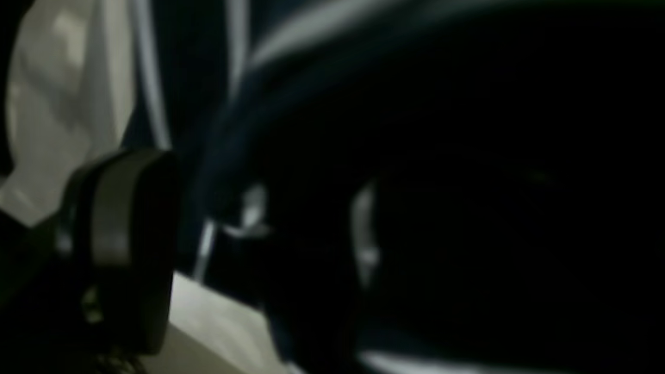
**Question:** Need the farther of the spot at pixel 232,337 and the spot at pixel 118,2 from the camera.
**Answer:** the spot at pixel 232,337

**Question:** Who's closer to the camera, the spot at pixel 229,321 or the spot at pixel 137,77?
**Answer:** the spot at pixel 137,77

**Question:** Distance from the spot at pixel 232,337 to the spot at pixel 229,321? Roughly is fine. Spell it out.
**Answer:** one centimetre

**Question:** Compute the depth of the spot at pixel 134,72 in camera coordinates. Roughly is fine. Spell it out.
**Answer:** eighteen centimetres

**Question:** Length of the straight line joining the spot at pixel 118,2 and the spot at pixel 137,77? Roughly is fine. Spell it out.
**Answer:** three centimetres

